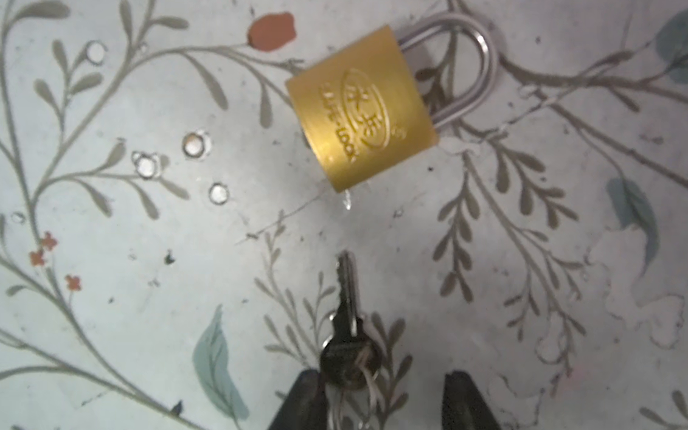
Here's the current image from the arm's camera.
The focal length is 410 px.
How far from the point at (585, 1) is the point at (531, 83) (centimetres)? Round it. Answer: 2
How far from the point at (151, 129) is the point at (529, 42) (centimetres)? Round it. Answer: 9
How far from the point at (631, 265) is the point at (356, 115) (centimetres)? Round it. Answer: 7
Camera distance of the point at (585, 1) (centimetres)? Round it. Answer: 8
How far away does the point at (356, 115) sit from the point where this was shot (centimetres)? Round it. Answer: 8
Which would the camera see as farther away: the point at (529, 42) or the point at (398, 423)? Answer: point at (398, 423)
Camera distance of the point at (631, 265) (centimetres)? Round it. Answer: 9
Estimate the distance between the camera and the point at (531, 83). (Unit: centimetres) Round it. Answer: 8
